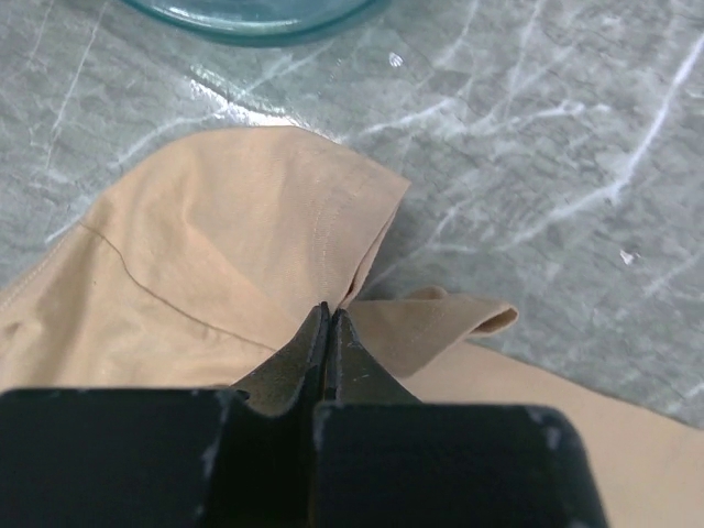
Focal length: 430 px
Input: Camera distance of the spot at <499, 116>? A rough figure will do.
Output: 9 inches
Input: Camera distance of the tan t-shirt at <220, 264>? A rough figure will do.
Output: 9 inches
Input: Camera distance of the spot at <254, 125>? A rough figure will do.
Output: 9 inches
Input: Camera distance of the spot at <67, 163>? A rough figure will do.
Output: 9 inches
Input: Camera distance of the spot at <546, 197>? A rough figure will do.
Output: 10 inches
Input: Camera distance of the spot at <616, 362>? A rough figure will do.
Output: 10 inches
